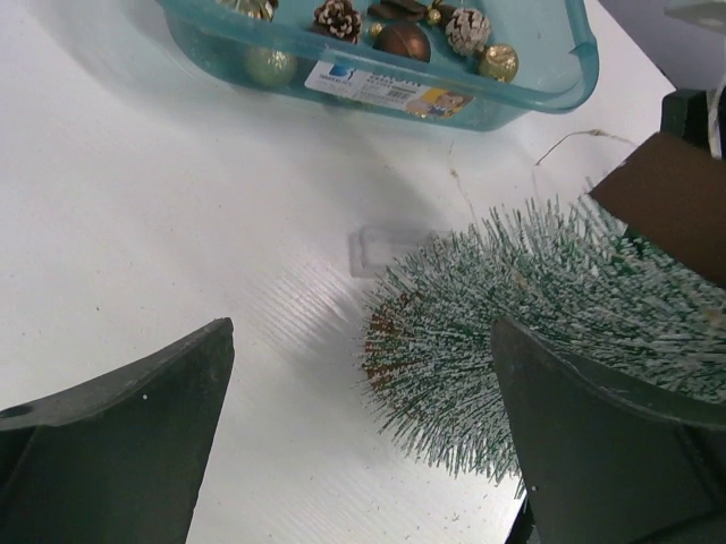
Looking down the gripper's axis, the fingertips are behind the pinecone at [467, 31] by 345 mm.
The TCP must translate sideways to align with the teal tray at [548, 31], by 174 mm to the right.
The arm's lateral step to align the jaws with the dark ball is 31 mm to the right.
Measured along the approach axis, the fingertips are short of the teal tray by 358 mm.
For the fingertips to be even with the dark ball, the arm must advance 286 mm.
To grasp the pinecone at [467, 31], the jaws have to slide right.
